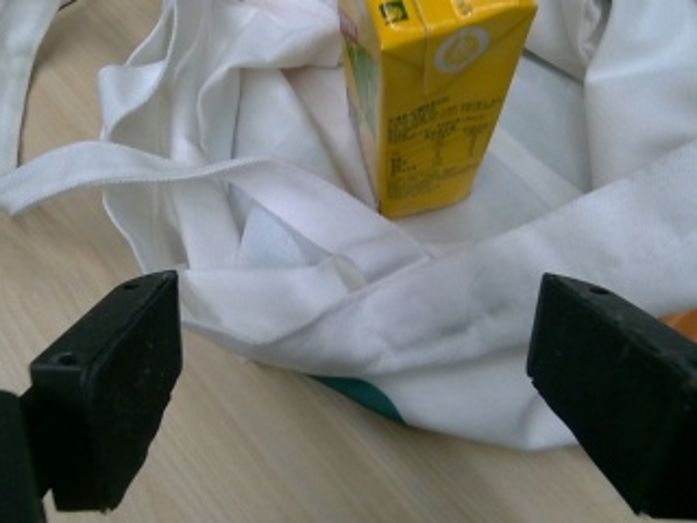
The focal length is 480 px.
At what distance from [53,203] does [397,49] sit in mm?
182

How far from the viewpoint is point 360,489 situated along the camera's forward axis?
175 millimetres

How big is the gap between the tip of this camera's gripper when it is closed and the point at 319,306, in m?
0.05

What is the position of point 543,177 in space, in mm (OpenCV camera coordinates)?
(90, -39, 227)

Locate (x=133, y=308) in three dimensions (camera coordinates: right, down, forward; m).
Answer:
(-0.036, 0.008, 0.076)

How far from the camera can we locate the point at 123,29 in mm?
258

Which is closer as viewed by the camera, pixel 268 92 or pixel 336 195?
pixel 336 195

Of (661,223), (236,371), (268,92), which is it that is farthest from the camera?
(268,92)

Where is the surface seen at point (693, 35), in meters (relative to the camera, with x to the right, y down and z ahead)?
(0.138, -0.091, 0.202)

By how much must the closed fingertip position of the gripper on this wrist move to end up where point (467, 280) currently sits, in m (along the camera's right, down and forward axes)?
(0.039, -0.001, 0.044)

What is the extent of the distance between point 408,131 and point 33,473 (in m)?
0.14

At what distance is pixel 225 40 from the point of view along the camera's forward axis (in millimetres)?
231

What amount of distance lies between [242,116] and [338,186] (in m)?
0.07

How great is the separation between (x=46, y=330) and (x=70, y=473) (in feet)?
0.52

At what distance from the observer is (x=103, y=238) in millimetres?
209

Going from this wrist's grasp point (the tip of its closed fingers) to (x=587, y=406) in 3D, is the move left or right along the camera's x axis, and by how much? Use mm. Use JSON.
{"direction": "right", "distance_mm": 41}

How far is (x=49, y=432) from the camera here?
62mm

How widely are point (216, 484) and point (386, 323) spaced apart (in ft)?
0.29

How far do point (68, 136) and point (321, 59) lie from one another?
13.4 centimetres

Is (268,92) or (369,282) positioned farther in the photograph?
(268,92)

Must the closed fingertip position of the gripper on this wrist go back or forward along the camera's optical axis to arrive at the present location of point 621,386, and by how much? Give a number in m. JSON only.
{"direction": "back", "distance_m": 0.037}

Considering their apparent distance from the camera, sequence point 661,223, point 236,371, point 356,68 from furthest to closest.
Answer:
point 236,371
point 356,68
point 661,223

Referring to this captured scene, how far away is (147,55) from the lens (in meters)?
0.20

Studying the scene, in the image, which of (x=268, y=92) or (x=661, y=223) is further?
(x=268, y=92)

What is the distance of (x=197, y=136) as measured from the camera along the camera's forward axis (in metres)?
0.20

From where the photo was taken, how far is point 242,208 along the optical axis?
0.20 m

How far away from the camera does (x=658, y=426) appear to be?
0.07m
